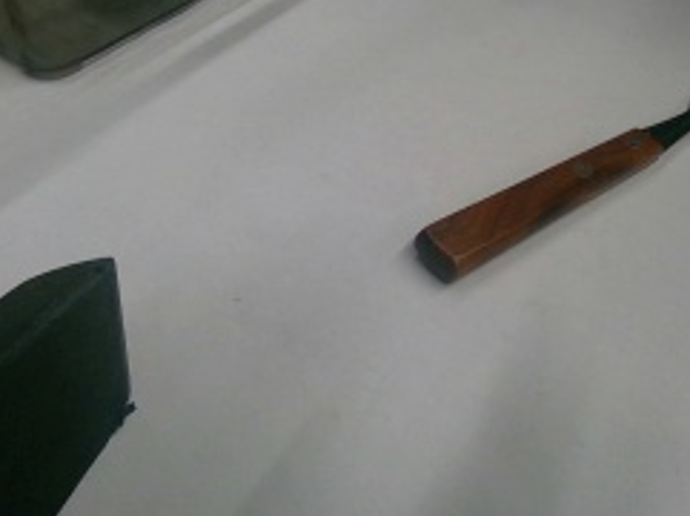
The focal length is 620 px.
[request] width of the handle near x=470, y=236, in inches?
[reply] 0.5 inches
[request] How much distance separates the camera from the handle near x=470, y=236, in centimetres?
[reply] 16.9 centimetres
